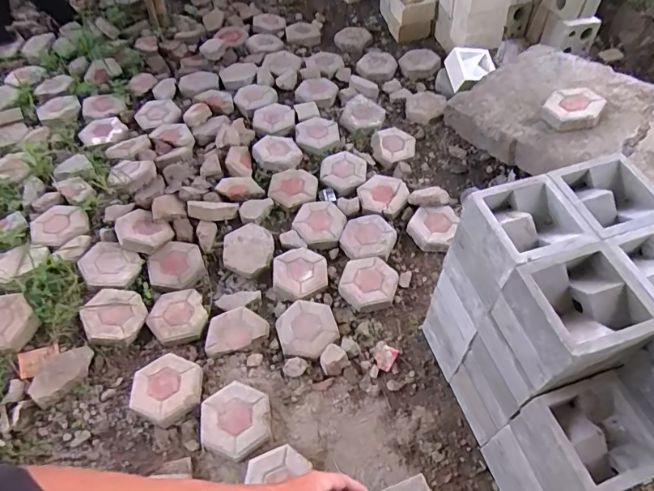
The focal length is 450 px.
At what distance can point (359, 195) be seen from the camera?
184.3 centimetres

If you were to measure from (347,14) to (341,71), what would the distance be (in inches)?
21.12

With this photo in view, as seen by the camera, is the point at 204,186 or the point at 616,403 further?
the point at 204,186

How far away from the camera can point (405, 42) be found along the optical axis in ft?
8.431

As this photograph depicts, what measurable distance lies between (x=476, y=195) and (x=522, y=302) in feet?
0.807

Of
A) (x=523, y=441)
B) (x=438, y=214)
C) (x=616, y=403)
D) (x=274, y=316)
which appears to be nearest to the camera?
(x=616, y=403)

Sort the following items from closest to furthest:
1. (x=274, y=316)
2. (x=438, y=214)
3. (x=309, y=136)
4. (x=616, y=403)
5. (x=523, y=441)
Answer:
(x=616, y=403) → (x=523, y=441) → (x=274, y=316) → (x=438, y=214) → (x=309, y=136)

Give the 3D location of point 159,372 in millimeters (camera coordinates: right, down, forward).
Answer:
(-514, 389, 1397)

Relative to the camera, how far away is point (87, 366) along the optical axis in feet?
4.596

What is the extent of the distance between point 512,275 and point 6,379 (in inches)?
56.62

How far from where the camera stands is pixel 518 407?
1.042 metres

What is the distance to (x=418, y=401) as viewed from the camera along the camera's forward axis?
142.2 cm

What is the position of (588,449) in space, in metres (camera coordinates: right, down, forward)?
(0.518, 0.404, 0.902)

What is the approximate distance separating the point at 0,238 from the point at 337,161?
1.288 meters

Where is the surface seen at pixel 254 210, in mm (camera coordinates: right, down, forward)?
(-291, -142, 1828)

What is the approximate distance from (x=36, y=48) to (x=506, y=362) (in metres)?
2.417

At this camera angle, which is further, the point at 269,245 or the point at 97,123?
the point at 97,123

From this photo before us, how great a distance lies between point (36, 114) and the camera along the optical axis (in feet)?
6.556

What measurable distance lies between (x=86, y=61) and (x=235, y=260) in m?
1.399

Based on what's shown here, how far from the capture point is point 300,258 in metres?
1.697

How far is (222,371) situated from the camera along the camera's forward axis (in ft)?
4.805

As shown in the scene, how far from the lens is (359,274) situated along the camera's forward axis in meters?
1.656

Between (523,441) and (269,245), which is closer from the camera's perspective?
(523,441)
